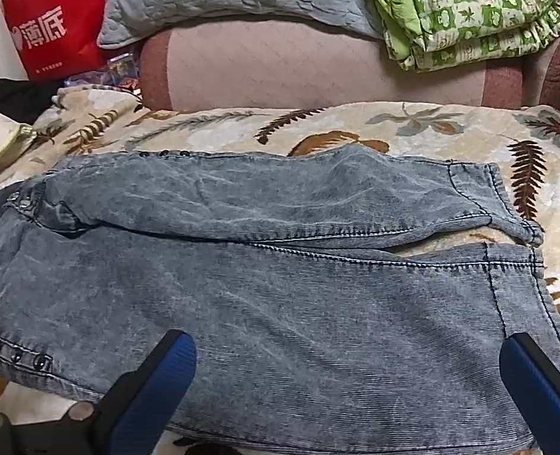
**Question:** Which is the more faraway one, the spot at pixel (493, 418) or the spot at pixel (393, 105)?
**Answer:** the spot at pixel (393, 105)

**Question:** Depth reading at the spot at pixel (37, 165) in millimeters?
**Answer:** 495 mm

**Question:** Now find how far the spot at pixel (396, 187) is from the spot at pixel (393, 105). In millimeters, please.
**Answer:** 324 mm

